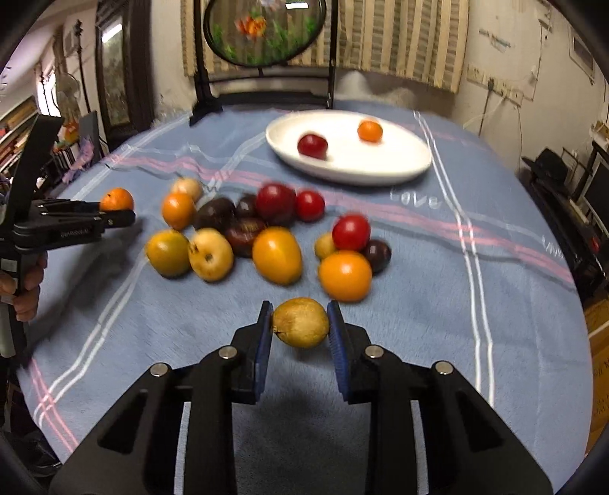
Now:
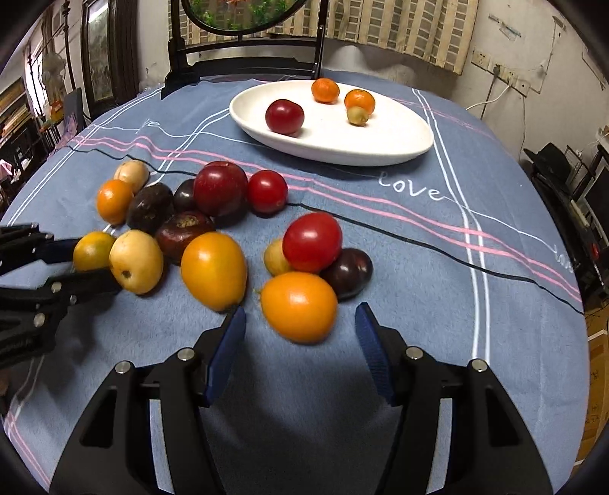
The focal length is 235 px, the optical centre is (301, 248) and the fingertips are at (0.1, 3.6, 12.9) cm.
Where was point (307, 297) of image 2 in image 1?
[352, 267]
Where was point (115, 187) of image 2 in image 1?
[179, 198]
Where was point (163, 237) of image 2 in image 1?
[231, 237]
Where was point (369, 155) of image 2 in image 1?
[381, 173]
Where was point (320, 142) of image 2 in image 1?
[342, 165]
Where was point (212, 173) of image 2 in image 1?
[270, 189]
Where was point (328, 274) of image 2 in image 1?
[362, 255]
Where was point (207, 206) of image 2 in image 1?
[266, 214]
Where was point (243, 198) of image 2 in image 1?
[293, 209]
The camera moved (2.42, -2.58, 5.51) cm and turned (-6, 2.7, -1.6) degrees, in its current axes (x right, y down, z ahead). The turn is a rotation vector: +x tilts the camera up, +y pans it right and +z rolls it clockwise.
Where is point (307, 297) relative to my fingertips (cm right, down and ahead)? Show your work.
Match in image 1: (352, 267)
Lens distortion: small
Corrected for the turn = (352, 267) rotated by (6, -2.7, 1.6) degrees = (340, 244)
Disparity in y = 244 - 297 = -53 px
Pixels from centre = 244 - 248 = -4 px
Depth = (focal length · move down - pixels from centre · move ahead) / disparity = (235 · (-2.58) - (-4) · 5.51) / (-53) = (-606.3 - (-22.04)) / (-53) = -584.26 / (-53) = 11.0 cm
Right of the camera = (x - centre x) · depth / focal length = (307 - 301) · 11.0 / 235 = 0.3 cm
Down from the camera = (y - centre y) · depth / focal length = (297 - 248) · 11.0 / 235 = 2.3 cm
Offset = (right, down, depth) - fingertips = (0.3, 2.3, 11.0) - (0.1, 3.6, 12.9) = (0.2, -1.3, -1.9) cm
Would closing now pinch that exact spot? maybe
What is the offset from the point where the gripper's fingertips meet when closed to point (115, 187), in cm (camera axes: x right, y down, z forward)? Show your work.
Match in image 1: (179, 198)
Lens distortion: too large to triangulate
Depth by eye ≈ 14.5 cm
Right of the camera ≈ -15.5 cm
Down from the camera ≈ -5.0 cm
Offset = (right, down, depth) - fingertips = (-15.5, -5.0, 14.5) - (0.1, 3.6, 12.9) = (-15.6, -8.6, 1.6) cm
Would closing now pinch that exact spot? no
